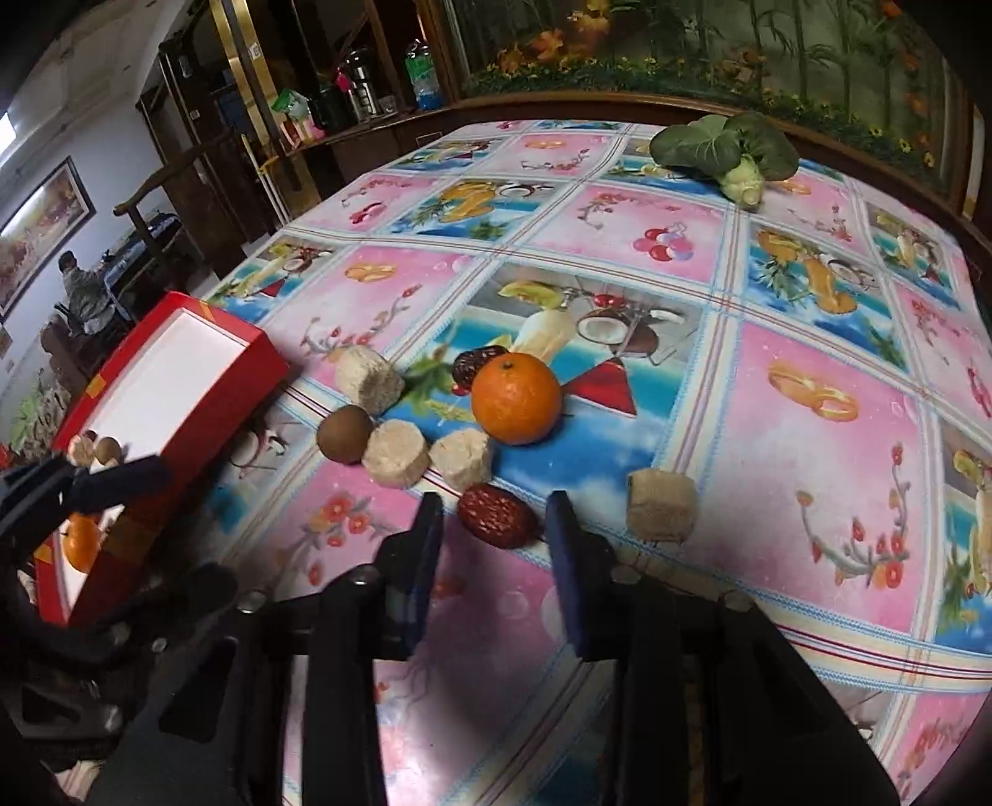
When shrinking the frame from the right edge only, which survives the crop longest, the round brown fruit located at (346, 429) or the orange located at (514, 393)? -> the round brown fruit
Rotate the picture so its left edge becomes the top. Is the round brown fruit located at (346, 429) now above or below the orange located at (514, 393)? -> above
